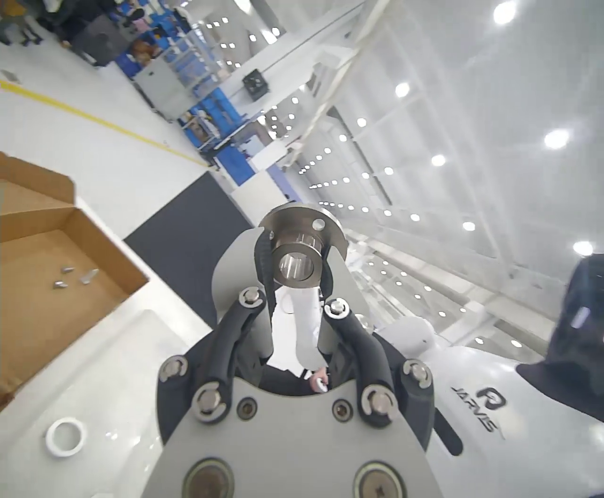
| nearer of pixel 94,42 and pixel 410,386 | Pixel 410,386 |
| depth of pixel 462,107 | 344 cm |
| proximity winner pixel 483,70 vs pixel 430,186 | Pixel 483,70 |
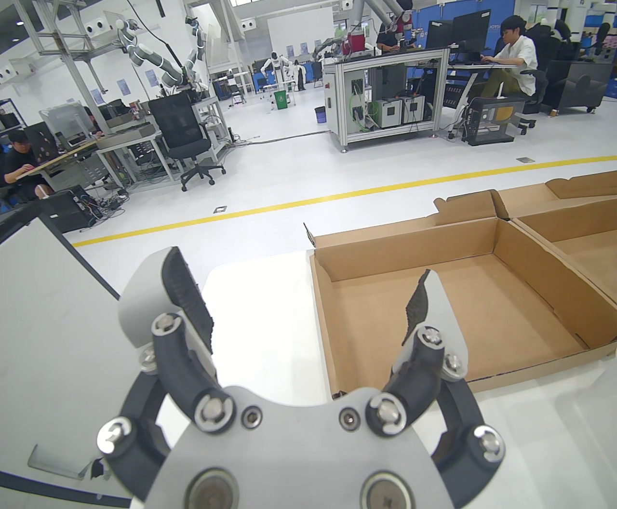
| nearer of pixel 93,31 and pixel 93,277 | Pixel 93,277 |
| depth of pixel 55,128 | 276 cm |
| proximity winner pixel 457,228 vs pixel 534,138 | Pixel 457,228 |
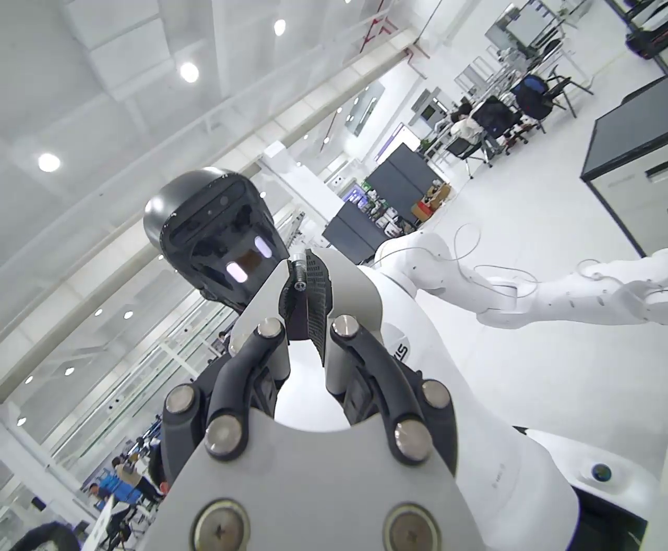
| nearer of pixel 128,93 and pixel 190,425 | Pixel 190,425 |
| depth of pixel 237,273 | 35 cm |
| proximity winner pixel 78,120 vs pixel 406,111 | Pixel 78,120 |
